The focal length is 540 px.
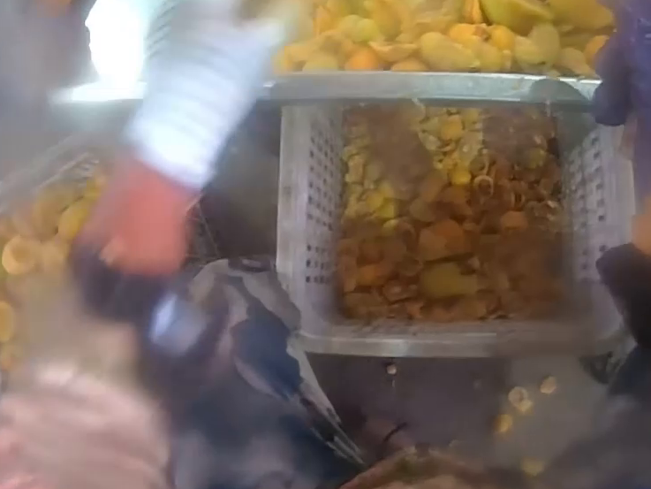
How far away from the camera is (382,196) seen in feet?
2.516

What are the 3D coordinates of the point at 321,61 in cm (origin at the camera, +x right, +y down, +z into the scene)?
(-0.3, -13.6, 38.9)

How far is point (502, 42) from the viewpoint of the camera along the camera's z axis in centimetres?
34.9

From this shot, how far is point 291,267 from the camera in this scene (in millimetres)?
547

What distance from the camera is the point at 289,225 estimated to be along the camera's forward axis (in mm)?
552

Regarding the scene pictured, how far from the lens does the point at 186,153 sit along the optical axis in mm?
266

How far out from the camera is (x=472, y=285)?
0.747 meters

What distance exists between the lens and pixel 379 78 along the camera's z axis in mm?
361

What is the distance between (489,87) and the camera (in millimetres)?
350

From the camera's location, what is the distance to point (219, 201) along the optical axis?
83.8 centimetres
